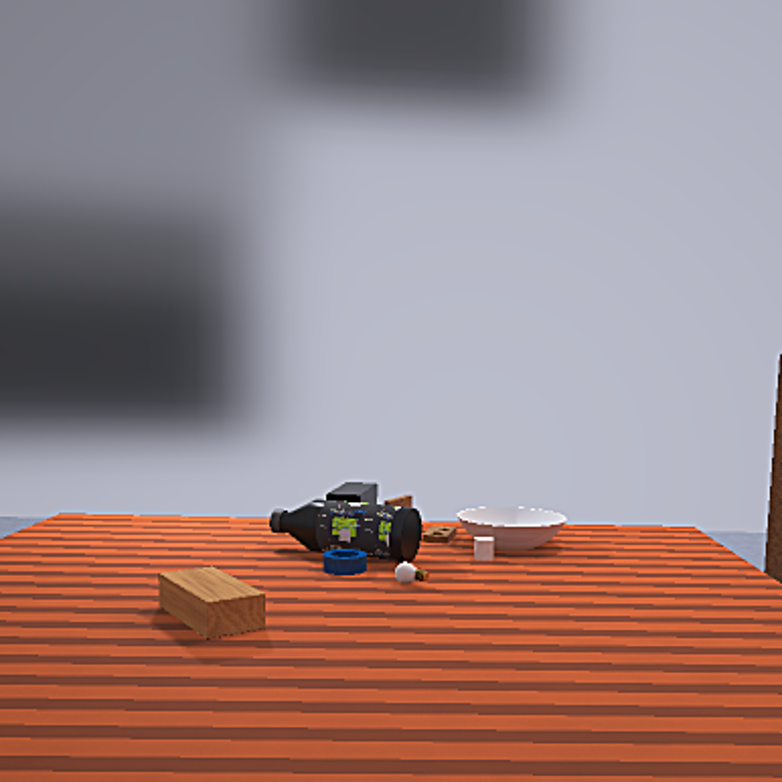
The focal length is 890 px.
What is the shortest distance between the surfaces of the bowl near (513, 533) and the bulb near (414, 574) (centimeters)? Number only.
16.7
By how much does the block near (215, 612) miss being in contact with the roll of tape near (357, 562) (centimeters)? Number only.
14.8
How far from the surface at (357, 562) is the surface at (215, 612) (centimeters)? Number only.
25.2
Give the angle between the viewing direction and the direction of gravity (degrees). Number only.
88
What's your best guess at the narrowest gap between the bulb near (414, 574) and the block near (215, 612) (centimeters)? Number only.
18.2
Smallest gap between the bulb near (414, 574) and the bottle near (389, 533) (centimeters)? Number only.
6.6
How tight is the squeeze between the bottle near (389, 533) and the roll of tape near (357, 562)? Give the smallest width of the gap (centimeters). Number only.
1.9
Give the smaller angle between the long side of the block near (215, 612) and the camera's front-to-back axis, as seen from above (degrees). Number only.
33
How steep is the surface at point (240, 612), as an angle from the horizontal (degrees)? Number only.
90
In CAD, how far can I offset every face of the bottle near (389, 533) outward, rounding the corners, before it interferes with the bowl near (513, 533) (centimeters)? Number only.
6.7
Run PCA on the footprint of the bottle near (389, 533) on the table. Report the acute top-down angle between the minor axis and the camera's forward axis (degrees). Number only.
24
